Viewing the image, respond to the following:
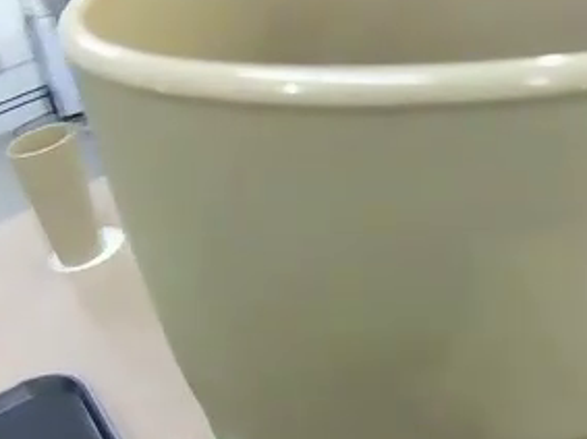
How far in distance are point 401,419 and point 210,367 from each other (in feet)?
0.07

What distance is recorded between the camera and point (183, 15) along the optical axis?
0.10 meters

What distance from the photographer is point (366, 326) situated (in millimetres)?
61

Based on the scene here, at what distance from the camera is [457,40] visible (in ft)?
0.37

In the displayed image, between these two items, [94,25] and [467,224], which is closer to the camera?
[467,224]

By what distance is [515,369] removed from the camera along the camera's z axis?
6.3 cm

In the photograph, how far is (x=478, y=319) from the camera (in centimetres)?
5.9

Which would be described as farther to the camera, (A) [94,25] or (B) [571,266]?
(A) [94,25]

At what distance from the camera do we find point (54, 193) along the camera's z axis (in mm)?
832

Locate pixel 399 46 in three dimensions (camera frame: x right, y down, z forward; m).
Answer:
(0.016, -0.027, 0.116)

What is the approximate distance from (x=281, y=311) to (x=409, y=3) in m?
0.07

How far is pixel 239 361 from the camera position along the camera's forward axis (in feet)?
0.23

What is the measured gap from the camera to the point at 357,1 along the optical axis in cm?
11.3

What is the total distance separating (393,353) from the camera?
0.06 metres

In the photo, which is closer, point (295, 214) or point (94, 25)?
point (295, 214)

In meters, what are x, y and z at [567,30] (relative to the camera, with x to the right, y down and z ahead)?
(0.038, -0.027, 0.100)

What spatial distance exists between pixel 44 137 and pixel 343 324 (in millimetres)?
863

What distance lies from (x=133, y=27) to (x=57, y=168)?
0.77m

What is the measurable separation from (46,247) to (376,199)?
37.92 inches

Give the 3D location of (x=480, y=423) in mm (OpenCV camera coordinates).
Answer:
(17, 19, 68)
